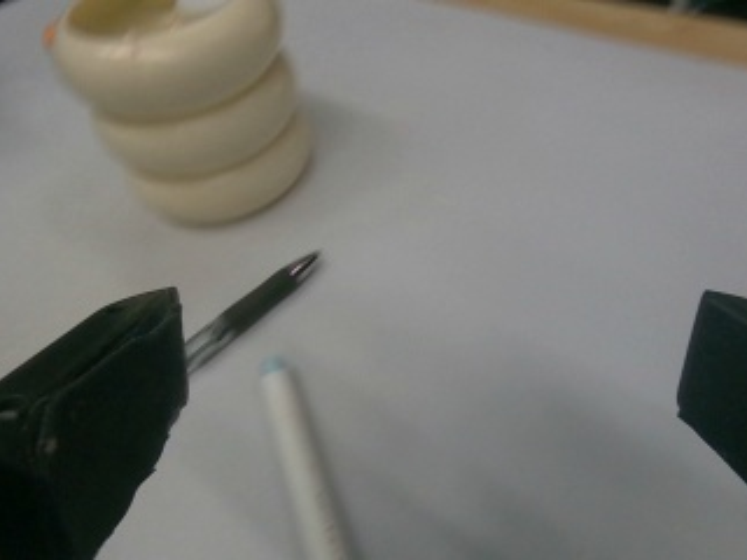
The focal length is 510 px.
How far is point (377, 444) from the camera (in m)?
0.190
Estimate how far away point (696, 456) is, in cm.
17.5
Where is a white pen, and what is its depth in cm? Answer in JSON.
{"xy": [316, 514], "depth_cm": 16.6}
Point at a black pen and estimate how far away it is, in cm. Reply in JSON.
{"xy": [278, 285], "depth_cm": 23.2}
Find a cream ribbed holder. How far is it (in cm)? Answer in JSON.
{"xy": [178, 73], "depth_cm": 20.3}
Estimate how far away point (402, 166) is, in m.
0.287
